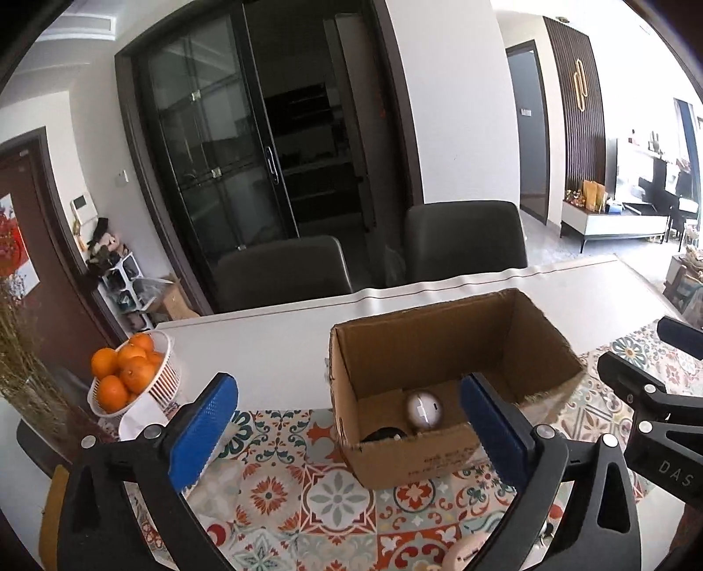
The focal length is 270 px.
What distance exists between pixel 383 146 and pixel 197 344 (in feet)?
4.409

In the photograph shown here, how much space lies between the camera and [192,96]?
99.8 centimetres

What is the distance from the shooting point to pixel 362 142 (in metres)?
1.335

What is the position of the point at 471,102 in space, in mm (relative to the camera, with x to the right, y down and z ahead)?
(610, -977, 975)

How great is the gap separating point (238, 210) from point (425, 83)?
48.40 inches

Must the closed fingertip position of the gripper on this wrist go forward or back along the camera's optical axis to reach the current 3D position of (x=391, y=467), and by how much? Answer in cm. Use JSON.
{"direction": "forward", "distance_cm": 7.8}

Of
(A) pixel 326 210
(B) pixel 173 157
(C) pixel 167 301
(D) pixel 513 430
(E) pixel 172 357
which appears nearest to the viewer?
(D) pixel 513 430

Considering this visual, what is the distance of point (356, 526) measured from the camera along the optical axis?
0.231 m

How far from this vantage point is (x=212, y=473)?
0.305m

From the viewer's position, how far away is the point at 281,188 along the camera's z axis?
1350 millimetres

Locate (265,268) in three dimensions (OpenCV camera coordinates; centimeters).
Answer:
(-21.6, -7.8, 67.6)

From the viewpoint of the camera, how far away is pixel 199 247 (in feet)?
5.071

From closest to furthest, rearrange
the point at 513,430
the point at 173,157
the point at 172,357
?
the point at 513,430 < the point at 172,357 < the point at 173,157

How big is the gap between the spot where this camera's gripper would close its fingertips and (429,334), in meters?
0.208

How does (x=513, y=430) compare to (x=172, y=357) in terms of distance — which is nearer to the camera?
(x=513, y=430)

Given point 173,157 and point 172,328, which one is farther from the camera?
point 173,157

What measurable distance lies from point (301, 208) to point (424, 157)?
7.442 feet

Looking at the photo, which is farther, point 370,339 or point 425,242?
point 425,242

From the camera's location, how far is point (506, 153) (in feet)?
3.663

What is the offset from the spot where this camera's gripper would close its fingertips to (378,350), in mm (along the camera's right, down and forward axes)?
(36, 27, 191)

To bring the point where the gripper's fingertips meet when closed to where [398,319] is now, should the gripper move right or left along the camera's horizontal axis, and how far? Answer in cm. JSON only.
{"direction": "right", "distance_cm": 5.6}

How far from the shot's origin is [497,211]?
2.253ft

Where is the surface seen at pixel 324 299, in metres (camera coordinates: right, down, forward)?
(-0.056, 0.001, 0.628)

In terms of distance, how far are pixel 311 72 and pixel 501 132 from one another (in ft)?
8.238

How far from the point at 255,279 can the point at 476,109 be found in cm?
129.6

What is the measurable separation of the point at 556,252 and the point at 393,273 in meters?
1.628

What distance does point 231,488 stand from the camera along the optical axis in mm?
284
